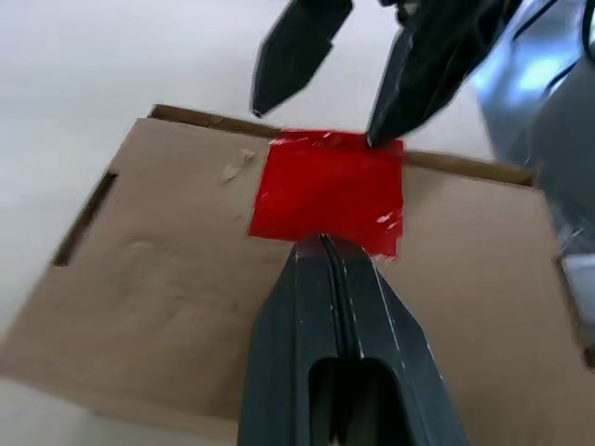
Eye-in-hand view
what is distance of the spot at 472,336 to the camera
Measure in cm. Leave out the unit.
9.2

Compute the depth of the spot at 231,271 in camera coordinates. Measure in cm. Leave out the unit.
10.0

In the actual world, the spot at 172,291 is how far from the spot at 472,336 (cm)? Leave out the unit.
7.7

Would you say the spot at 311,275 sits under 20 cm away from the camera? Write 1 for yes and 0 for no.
1

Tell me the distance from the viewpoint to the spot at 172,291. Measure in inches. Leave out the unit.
3.8

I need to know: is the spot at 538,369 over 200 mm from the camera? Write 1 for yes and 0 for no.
0

